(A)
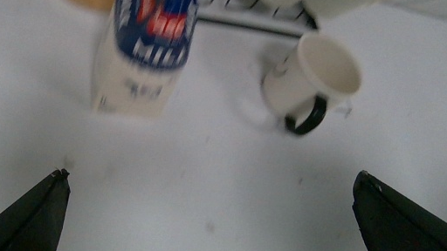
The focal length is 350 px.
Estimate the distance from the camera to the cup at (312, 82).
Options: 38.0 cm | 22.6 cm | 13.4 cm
38.0 cm
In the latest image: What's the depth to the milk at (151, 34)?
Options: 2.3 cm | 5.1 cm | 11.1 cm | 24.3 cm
24.3 cm
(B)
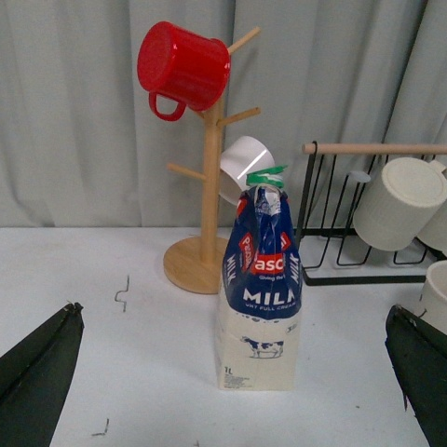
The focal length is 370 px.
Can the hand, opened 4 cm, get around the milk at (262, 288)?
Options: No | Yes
No
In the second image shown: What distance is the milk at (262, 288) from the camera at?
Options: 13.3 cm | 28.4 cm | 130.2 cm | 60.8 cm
28.4 cm
